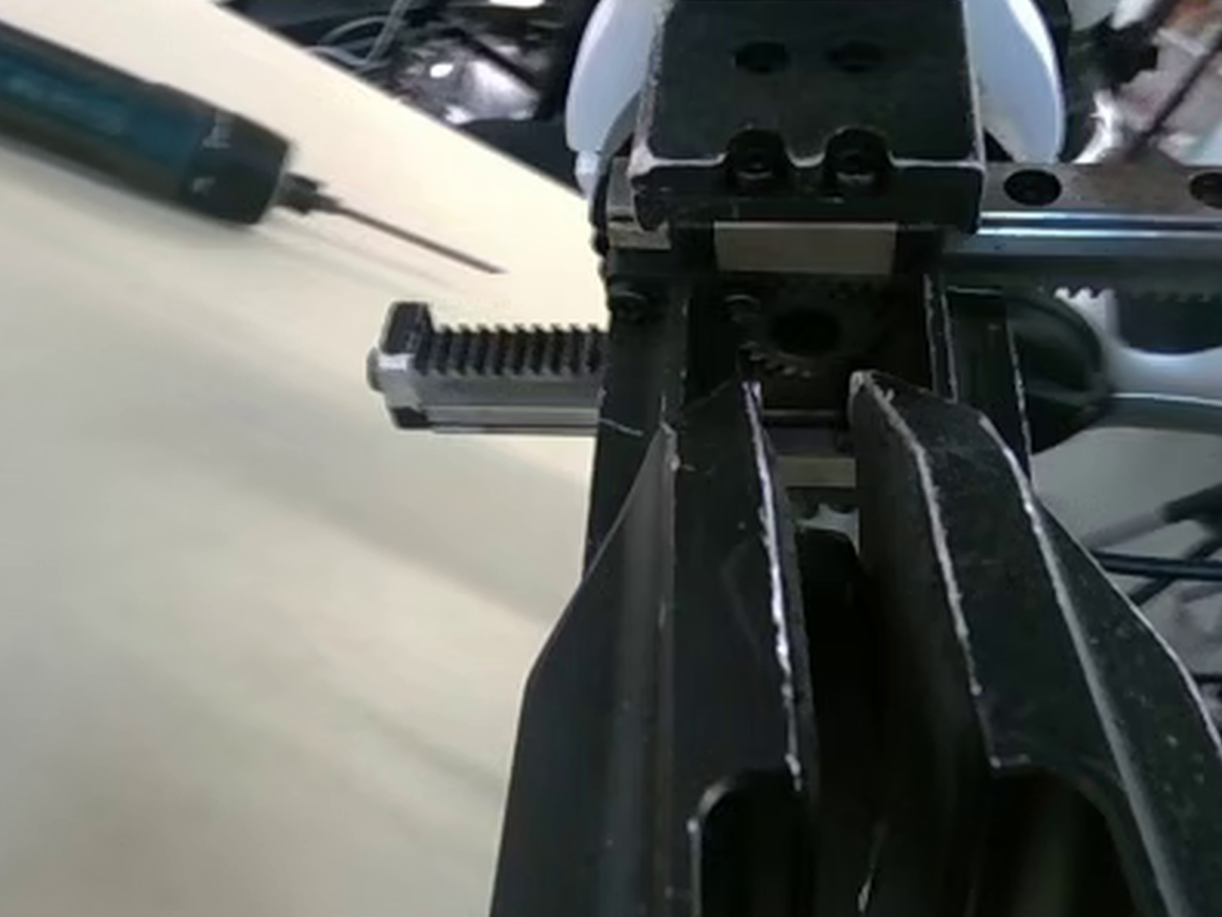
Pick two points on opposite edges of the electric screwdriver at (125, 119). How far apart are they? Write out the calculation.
Real size ~ 3.5 cm
Opposite edges: (104, 176), (140, 81)
Size in the image = sqrt((140 - 104)**2 + (176 - 81)**2) = 102 px
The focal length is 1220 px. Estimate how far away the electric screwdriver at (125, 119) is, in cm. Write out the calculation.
Distance from the camera = focal length * real size / size in the image = 1220 * 3.5 / 102 = 41.9 cm
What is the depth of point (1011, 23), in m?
0.133
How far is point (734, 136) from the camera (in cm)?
11.7
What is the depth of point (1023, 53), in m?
0.136
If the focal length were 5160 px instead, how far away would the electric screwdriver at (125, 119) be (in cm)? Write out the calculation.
Distance from the camera = focal length * real size / size in the image = 5160 * 3.5 / 102 = 177.1 cm
